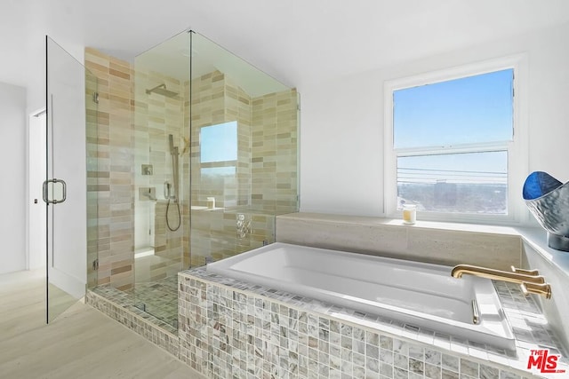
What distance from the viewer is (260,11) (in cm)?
187

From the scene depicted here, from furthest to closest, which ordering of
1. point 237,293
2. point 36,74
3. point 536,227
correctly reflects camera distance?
1. point 36,74
2. point 536,227
3. point 237,293

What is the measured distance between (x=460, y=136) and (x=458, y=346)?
178 cm

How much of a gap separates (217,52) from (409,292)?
89.9 inches

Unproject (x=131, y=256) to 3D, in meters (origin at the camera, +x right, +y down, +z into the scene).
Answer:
(-1.47, 0.64, 2.60)

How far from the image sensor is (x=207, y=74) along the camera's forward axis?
7.10 ft

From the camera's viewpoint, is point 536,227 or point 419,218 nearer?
point 536,227

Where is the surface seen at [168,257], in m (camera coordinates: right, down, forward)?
(-0.97, 0.57, 2.26)

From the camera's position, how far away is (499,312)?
1.16 meters

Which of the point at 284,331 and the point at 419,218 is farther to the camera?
the point at 419,218

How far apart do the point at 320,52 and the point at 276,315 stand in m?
2.11

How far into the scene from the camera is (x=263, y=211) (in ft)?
8.73

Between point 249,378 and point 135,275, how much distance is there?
150 cm

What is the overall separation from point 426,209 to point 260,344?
5.83 feet

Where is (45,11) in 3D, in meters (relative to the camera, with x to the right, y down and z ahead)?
(-1.75, -1.31, 1.99)

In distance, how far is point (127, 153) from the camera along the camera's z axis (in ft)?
8.54

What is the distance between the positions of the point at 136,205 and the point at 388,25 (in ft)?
8.33

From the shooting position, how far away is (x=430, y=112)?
2330mm

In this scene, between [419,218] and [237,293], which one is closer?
[237,293]

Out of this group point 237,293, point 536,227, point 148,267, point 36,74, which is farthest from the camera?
point 36,74

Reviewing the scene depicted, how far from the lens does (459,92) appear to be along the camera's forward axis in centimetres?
221

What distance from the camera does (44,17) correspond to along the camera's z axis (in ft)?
6.81

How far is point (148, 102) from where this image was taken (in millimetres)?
2359
